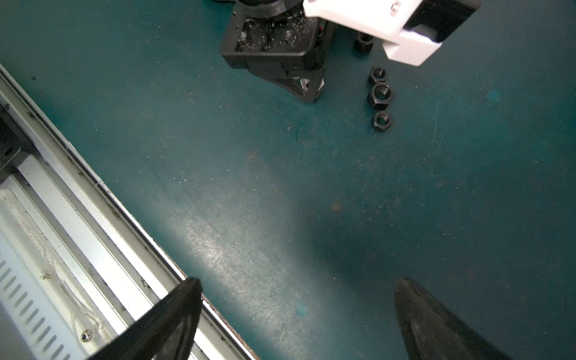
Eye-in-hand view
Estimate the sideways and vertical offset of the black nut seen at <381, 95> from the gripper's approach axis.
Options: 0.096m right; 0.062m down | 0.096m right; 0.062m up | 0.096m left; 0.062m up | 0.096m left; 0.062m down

0.096m right; 0.062m up

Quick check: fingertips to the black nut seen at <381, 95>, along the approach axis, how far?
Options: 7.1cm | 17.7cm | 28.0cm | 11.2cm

17.7cm

